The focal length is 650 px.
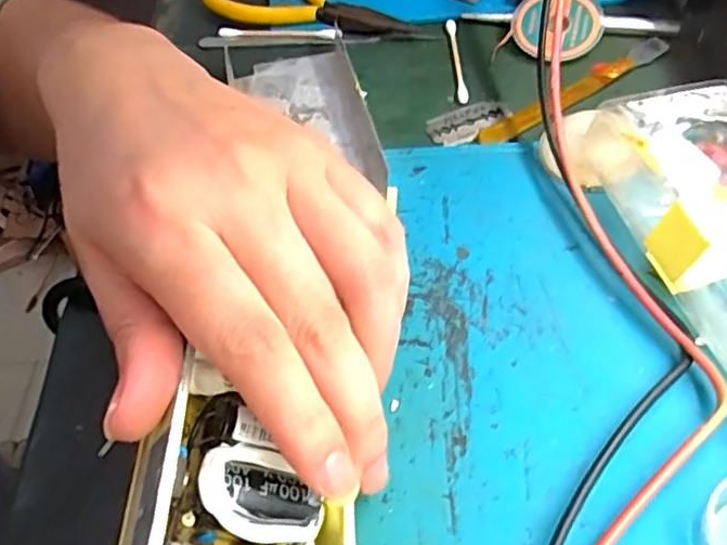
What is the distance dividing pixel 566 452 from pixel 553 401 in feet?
0.06

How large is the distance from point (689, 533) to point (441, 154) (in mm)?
182

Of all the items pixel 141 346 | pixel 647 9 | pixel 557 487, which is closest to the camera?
pixel 141 346

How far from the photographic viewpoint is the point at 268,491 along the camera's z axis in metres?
0.18

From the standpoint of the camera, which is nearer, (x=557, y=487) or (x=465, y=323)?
(x=557, y=487)

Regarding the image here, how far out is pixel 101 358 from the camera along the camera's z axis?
0.789 ft

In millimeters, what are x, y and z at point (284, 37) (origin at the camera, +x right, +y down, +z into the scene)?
(-45, -134, 369)

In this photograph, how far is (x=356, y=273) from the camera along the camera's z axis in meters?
0.18

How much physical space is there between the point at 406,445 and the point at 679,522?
0.273ft

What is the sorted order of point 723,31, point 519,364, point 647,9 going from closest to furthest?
point 519,364
point 723,31
point 647,9

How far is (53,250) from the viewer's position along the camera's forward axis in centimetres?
128.2

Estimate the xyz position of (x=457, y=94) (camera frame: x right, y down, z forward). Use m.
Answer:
(0.048, -0.090, 0.331)

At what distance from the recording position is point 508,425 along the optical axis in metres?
0.22

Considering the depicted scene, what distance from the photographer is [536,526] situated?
0.641 feet

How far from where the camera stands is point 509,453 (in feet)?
0.69

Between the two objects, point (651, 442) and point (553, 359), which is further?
point (553, 359)

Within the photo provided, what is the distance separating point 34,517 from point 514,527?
15.1 cm

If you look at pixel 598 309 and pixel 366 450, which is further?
pixel 598 309

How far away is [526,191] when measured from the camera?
28.3 cm

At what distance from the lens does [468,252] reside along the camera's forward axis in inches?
10.29

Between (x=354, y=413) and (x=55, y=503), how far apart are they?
0.11m

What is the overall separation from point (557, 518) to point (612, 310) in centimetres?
8.1

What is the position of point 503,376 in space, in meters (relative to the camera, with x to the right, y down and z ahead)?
(0.049, 0.036, 0.228)
